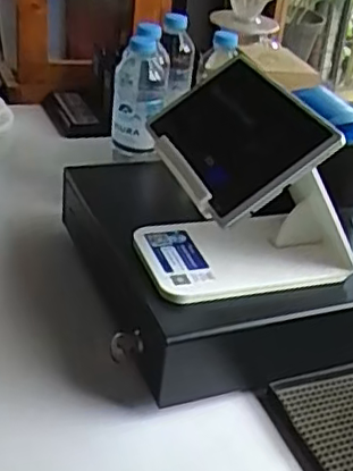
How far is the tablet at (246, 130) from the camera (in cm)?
63.8
